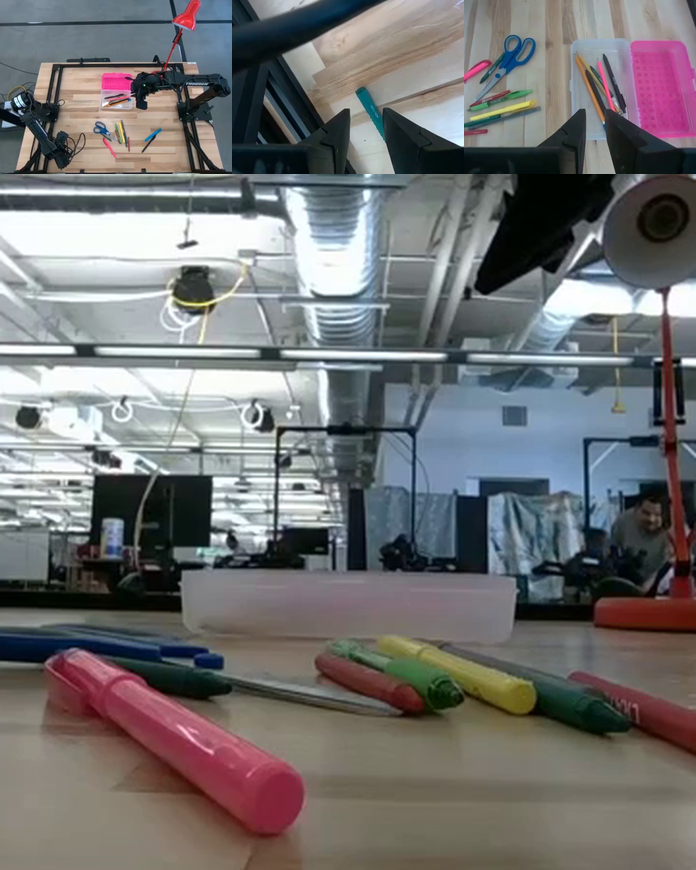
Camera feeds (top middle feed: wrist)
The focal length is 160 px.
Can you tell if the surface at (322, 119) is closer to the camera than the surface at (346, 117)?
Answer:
nope
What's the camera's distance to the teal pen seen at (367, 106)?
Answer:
11.3 centimeters
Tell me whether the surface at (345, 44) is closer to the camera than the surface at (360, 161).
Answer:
yep
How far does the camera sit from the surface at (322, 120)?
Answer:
13.6 centimeters
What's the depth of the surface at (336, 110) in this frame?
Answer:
12.7 centimeters
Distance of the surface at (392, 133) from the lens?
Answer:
8.5 centimeters
